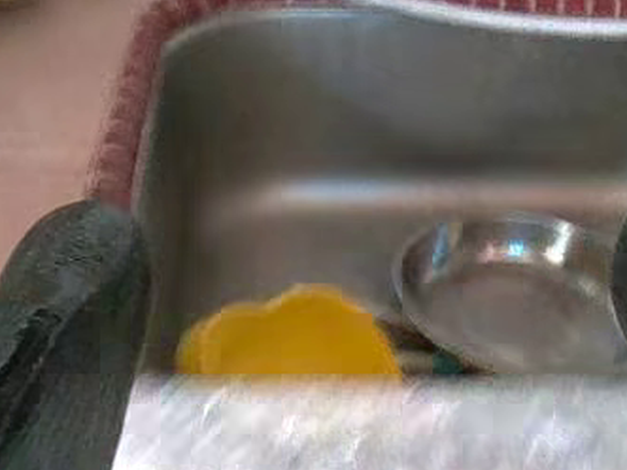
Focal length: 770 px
Input: How long would a straight line from the surface at (x=2, y=282) to the surface at (x=238, y=70) be? Report lengths in meters. Just the number.
Output: 0.391
Input: The surface at (x=238, y=70) is less than 0.2 metres from camera, true? Write 1 for yes and 0 for no.
Output: 0
Input: Tell me how far into the scene the surface at (x=2, y=282) sits, measured from the camera. Report lengths in meters. Just the number.
Output: 0.080
Input: depth of the surface at (x=507, y=295)
Report lengths in meters. Just the number.
Output: 0.485
Input: Measure how far the surface at (x=252, y=255) and the surface at (x=352, y=14) are from each other. Report lengths in meters. Just the number.
Output: 0.161
Input: From where this photo was taken, how far away is the surface at (x=352, y=14)? Report lengths in meters. Just the number.
Output: 0.456
Input: Estimate how far the surface at (x=267, y=276) lies from the surface at (x=518, y=323) in the physical scene. Report lengths in meters. Just the number.
Output: 0.158
Input: Find the distance between the surface at (x=252, y=255) and the camera. Report lengths in meters. Just the number.
Output: 0.487
